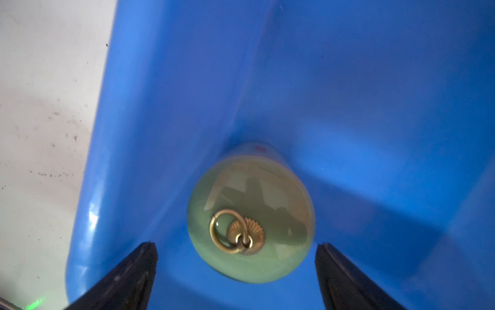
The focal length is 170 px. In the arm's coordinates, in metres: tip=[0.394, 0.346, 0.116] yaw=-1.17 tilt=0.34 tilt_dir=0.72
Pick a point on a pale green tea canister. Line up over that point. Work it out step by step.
Pale green tea canister: pixel (250, 198)
Where the gripper would land: (240, 250)
Gap right in the image ≈ 0.005 m
Gap up in the image ≈ 0.028 m
Image right, in the arm's axes = (cos(yaw), sin(yaw)) = (cos(-1.17), sin(-1.17)) = (0.390, -0.921)
Image up, in the arm's axes = (-sin(yaw), cos(yaw)) = (0.921, 0.390)
Move = gap right × image right + gap up × image up = 0.005 × (0.390, -0.921) + 0.028 × (0.921, 0.390) = (0.028, 0.006) m
Goal = tip + move = (0.394, 0.346) + (0.028, 0.006) = (0.422, 0.352) m
Length of the move = √(0.028² + 0.006²) = 0.029 m
Lined up before the move (within 0.02 m)? 0.029 ≥ 0.02, so no
